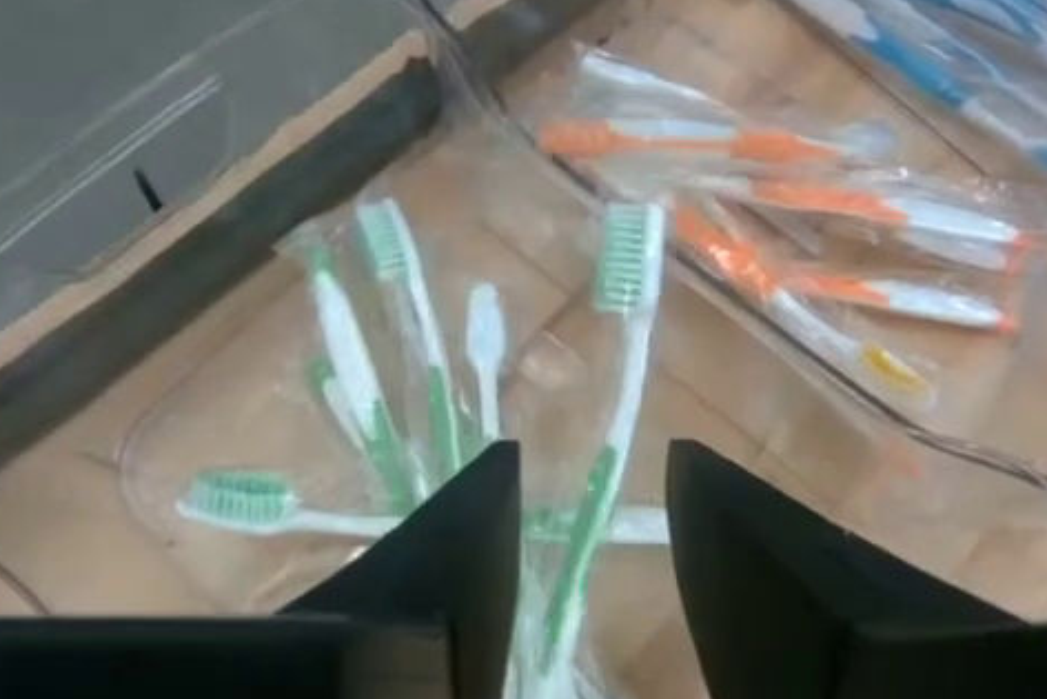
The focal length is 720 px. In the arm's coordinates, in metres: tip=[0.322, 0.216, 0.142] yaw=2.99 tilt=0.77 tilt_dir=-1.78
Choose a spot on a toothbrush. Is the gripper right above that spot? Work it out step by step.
Toothbrush: pixel (389, 240)
Where the gripper would land: (548, 576)
Offset right in the image ≈ -0.058 m
Offset up in the image ≈ 0.113 m
Image right, in the arm's axes = (cos(yaw), sin(yaw)) = (cos(2.99), sin(2.99)) = (-0.989, 0.151)
Image up, in the arm's axes = (-sin(yaw), cos(yaw)) = (-0.151, -0.989)
Move = offset right * image right + offset up * image up = -0.058 * (-0.989, 0.151) + 0.113 * (-0.151, -0.989) = (0.040, -0.121) m
Goal = tip + move = (0.322, 0.216) + (0.040, -0.121) = (0.362, 0.095) m
Length of the move = sqrt(0.040^2 + (-0.121)^2) = 0.127 m
Lined up (within 0.02 m)? 0.127 >= 0.02, so no
